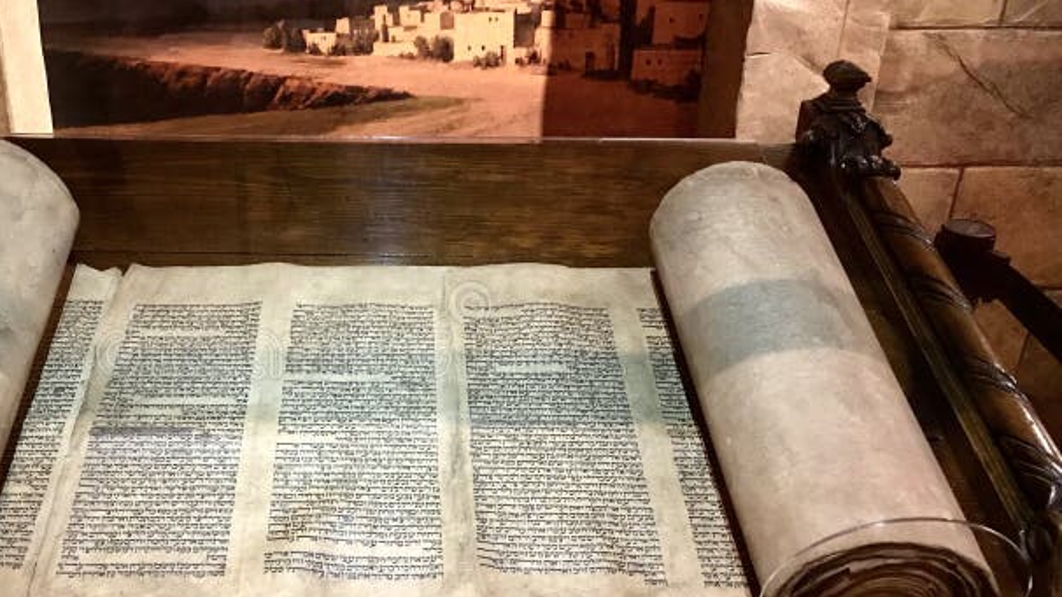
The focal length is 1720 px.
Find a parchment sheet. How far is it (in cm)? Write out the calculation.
Pixel: (368, 496)
Edge pixels: (4, 503), (705, 461)
Size in the image = √((705 - 4)² + (503 - 461)²) = 702 px
Real size ≈ 61.8 cm
Depth = focal length · real size / size in the image = 1720 · 61.8 / 702 = 151.4 cm
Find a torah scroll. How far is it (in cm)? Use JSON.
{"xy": [349, 438], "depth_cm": 155.2}
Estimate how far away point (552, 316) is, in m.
1.727
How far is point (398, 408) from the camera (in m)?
1.587
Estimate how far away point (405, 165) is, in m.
1.836
